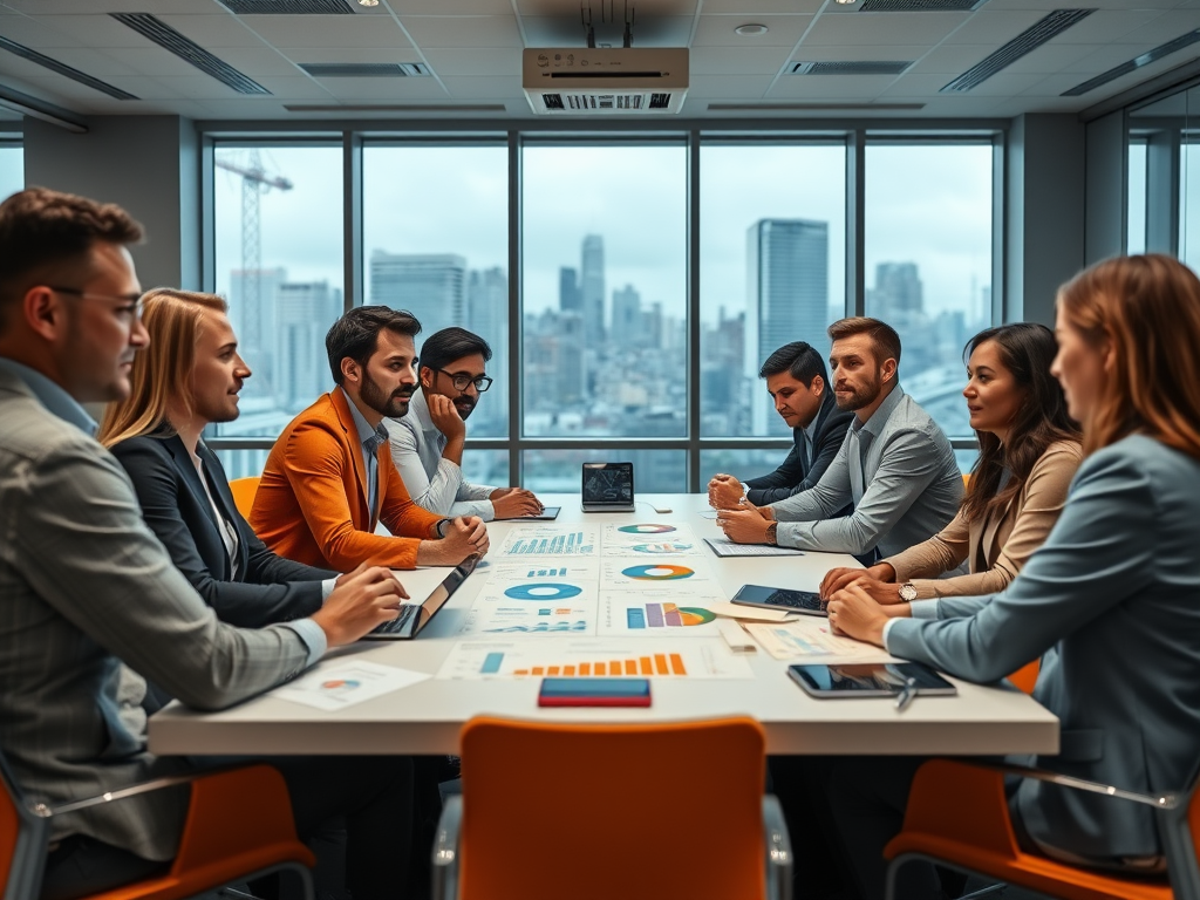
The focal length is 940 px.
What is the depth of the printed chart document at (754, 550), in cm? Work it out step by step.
Edges: (713, 552), (803, 552)
Actual size ≈ 27.2 cm
Size in pixels = 803 - 713 = 90 px
Depth = focal length * actual size / size in pixels = 940 * 27.2 / 90 = 284.1 cm
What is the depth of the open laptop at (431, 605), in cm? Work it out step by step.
Edges: (382, 640), (480, 555)
Actual size ≈ 26.6 cm
Size in pixels = sqrt((480 - 382)^2 + (640 - 555)^2) = 130 px
Depth = focal length * actual size / size in pixels = 940 * 26.6 / 130 = 192.3 cm
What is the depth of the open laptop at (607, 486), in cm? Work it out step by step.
Edges: (581, 488), (633, 489)
Actual size ≈ 21.6 cm
Size in pixels = sqrt((633 - 581)^2 + (489 - 488)^2) = 52 px
Depth = focal length * actual size / size in pixels = 940 * 21.6 / 52 = 390.5 cm
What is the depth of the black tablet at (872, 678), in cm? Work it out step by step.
Edges: (793, 681), (946, 679)
Actual size ≈ 25.2 cm
Size in pixels = sqrt((946 - 793)^2 + (681 - 679)^2) = 153 px
Depth = focal length * actual size / size in pixels = 940 * 25.2 / 153 = 154.8 cm
